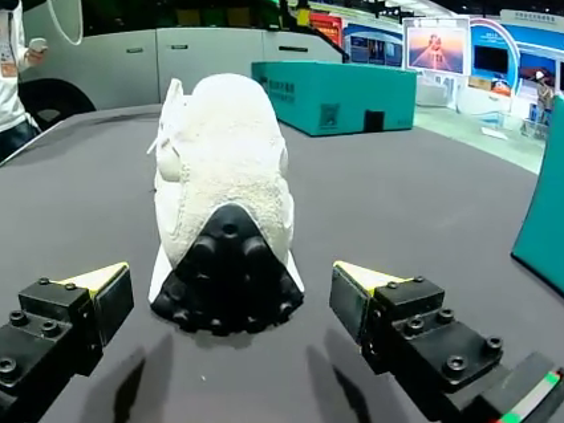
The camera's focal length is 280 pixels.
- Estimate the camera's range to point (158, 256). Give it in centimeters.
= 17.9
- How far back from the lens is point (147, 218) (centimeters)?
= 24.0
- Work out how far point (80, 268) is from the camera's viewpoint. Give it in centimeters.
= 16.8
